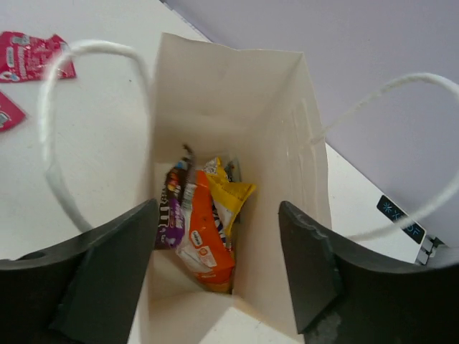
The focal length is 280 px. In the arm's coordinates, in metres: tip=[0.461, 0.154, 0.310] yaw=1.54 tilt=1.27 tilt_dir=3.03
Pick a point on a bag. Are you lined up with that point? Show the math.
Bag: pixel (242, 104)
Going straight down, the gripper lands at: (182, 246)
Error right in the image ~ 0.040 m
Error up in the image ~ 0.127 m
Image right, in the arm's axes = (cos(yaw), sin(yaw)) = (cos(1.54), sin(1.54)) = (0.031, 1.000)
Image up, in the arm's axes = (-sin(yaw), cos(yaw)) = (-1.000, 0.031)
Move = error right * image right + error up * image up = 0.040 * (0.031, 1.000) + 0.127 * (-1.000, 0.031) = (-0.126, 0.044) m
New position = tip + move = (0.461, 0.154) + (-0.126, 0.044) = (0.335, 0.198) m
Length of the move = sqrt((-0.126)**2 + 0.044**2) = 0.133 m
Lined up (within 0.02 m)? 0.133 >= 0.02, so no
